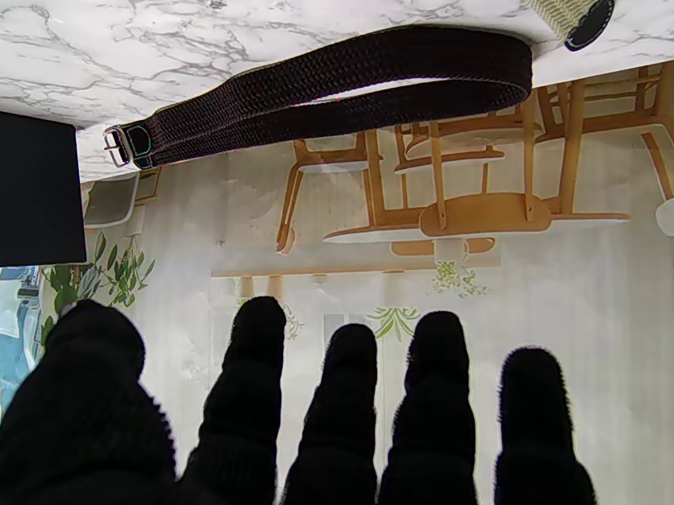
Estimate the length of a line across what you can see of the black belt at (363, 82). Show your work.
Actual size ≈ 35.7 cm
Edge pixels: (142, 119), (531, 55)
Size in the image = √((531 - 142)² + (119 - 55)²) = 394 px
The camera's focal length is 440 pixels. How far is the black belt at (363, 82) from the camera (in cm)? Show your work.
Distance = focal length × actual size / size in the image = 440 × 35.7 / 394 = 39.9 cm
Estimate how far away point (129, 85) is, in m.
0.36
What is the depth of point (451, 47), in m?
0.29
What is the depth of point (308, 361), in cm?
72.3
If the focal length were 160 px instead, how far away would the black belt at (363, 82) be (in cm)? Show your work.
Distance = focal length × actual size / size in the image = 160 × 35.7 / 394 = 14.5 cm
